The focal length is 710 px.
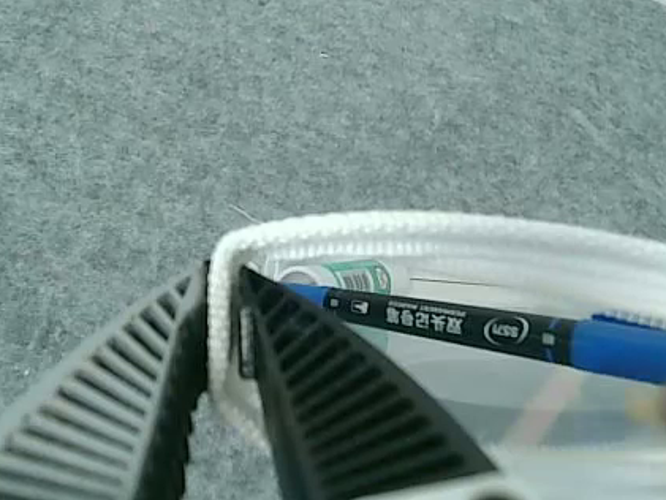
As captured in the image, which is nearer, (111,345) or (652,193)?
(111,345)

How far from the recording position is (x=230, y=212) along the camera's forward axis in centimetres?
31.4

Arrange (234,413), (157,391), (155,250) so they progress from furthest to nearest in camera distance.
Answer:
(155,250) → (234,413) → (157,391)

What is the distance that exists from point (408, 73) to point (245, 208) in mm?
116

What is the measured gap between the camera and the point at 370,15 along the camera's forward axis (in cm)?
37.7

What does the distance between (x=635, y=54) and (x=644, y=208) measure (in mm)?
95

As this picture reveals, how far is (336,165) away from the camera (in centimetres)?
33.5

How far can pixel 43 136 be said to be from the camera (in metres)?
0.313

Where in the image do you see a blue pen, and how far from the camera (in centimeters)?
(549, 337), 15.8 centimeters

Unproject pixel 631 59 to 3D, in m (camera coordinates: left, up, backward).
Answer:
(-0.160, 0.103, -0.389)

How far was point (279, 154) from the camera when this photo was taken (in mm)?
332

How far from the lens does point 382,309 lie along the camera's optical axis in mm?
162

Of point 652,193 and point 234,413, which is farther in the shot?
point 652,193

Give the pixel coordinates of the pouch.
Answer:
(470, 236)

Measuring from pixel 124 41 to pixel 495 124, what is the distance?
189 mm

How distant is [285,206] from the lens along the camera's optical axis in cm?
32.1

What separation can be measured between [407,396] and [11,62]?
0.984 feet

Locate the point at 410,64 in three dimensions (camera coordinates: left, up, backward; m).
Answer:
(-0.040, 0.096, -0.367)

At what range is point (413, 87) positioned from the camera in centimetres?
36.1
